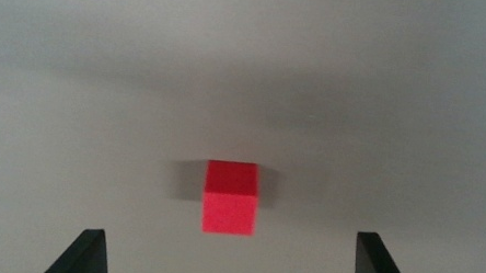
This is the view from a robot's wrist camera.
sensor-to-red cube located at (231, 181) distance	27cm
